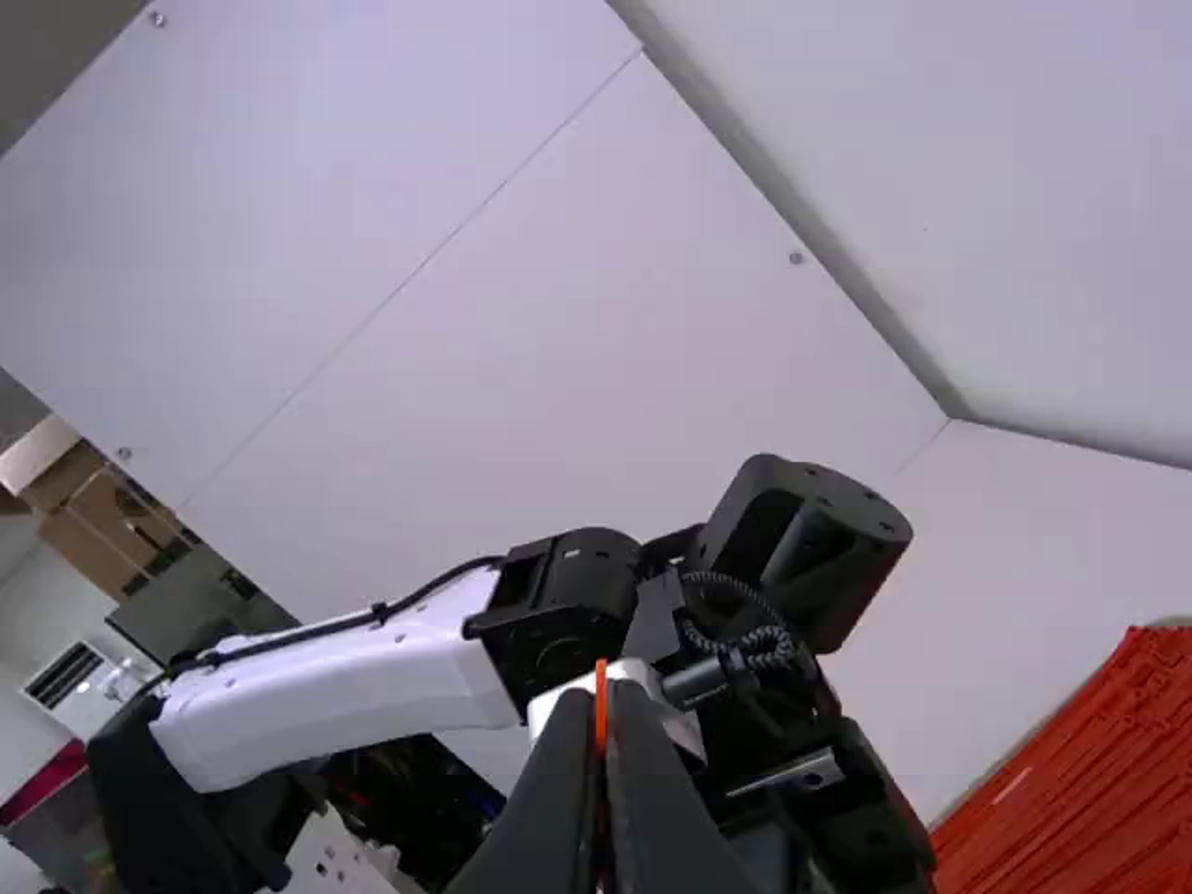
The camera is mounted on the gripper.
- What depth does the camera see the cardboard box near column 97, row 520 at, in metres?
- It's roughly 2.534 m from the lens.
